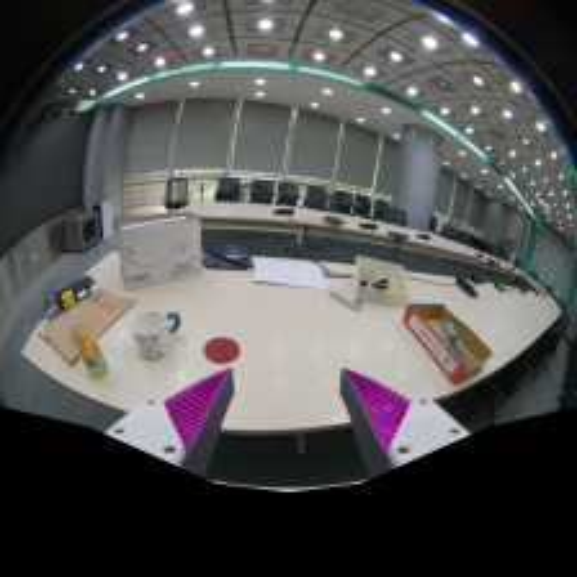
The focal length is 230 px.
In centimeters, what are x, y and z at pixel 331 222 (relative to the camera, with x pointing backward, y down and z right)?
(-213.2, -63.9, 41.5)

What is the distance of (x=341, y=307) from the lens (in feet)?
2.514

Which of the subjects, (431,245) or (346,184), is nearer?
(431,245)

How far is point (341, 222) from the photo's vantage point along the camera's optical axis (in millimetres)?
2148

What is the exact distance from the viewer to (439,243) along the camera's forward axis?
249.3 cm

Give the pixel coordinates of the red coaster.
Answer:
[222, 349]

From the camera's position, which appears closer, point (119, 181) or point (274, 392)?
point (274, 392)

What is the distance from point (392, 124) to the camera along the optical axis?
3757mm

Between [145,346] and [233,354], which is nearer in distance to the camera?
[145,346]

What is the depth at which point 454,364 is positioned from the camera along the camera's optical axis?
1.550 feet

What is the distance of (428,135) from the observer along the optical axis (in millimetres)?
3088

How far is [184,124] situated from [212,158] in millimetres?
1168

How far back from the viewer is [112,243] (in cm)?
300.3

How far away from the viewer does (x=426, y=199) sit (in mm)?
3774

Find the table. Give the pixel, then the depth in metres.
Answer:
[284,323], 0.652 metres

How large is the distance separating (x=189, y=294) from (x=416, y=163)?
4847mm

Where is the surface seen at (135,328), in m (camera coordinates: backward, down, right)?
(-0.437, 0.097, -0.365)

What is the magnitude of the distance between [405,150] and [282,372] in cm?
512.8

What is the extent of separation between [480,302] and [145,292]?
5.607ft
